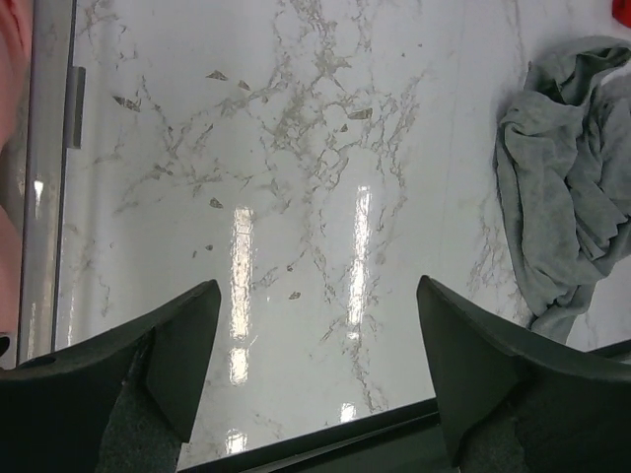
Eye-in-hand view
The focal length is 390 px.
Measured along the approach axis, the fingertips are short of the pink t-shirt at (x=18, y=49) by 4 inches.
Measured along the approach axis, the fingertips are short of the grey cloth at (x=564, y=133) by 12 inches.
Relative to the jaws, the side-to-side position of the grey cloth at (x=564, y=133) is 11 inches right.
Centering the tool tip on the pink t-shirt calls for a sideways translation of 6 inches left.
